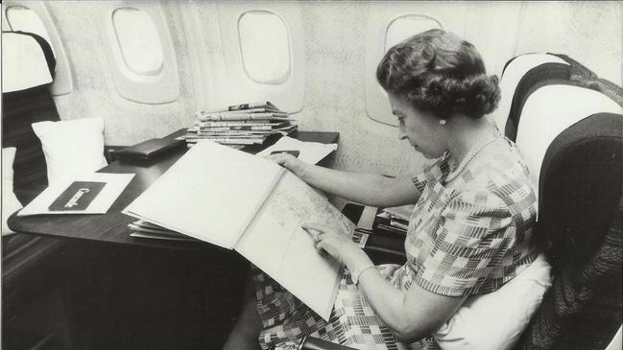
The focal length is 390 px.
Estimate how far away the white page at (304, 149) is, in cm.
160.5
